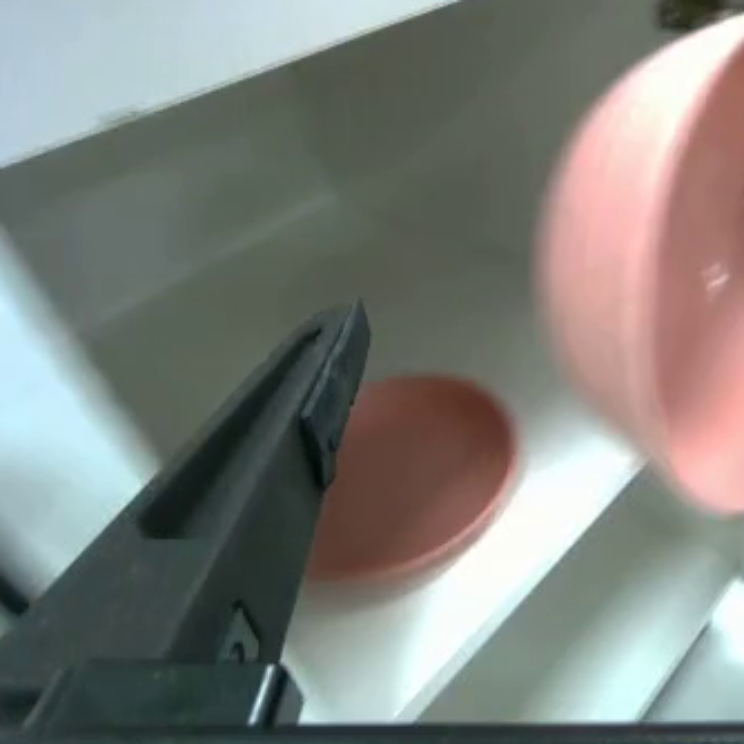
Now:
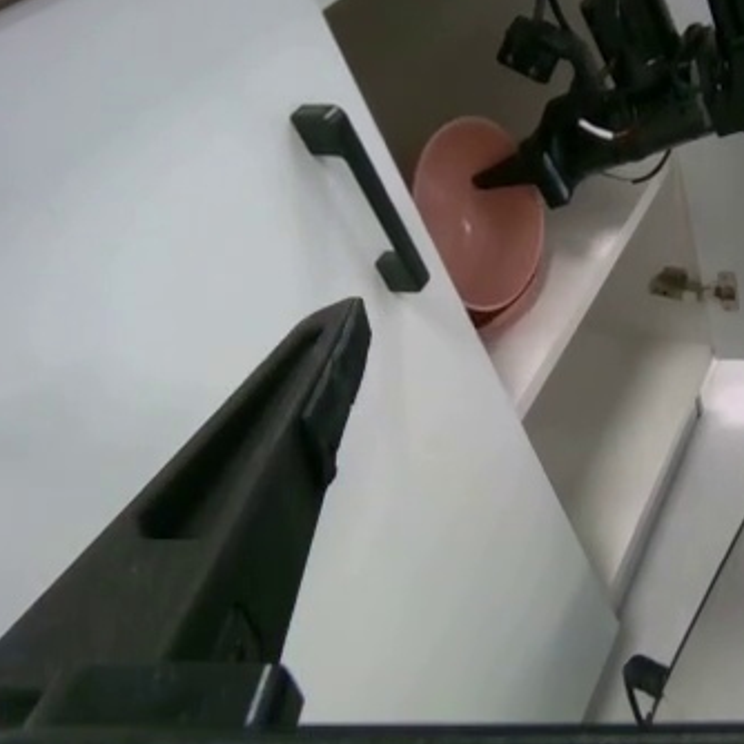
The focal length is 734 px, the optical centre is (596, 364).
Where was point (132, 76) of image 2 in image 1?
out of view
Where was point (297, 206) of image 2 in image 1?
out of view
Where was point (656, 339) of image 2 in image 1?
[674, 535]
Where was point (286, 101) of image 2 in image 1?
out of view
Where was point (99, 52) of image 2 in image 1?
out of view
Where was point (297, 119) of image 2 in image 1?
out of view
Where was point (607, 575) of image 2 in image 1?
out of view
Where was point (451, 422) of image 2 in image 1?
out of view
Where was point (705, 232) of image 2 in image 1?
out of view
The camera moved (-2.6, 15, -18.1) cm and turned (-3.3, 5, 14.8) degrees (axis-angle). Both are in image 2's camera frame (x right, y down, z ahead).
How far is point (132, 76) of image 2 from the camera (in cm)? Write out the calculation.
Same point in image 1: out of view, so can't triangulate
Estimated depth ≈ 24.2 cm
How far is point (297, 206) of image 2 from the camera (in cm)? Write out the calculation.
Same point in image 1: out of view, so can't triangulate
Estimated depth ≈ 31.1 cm
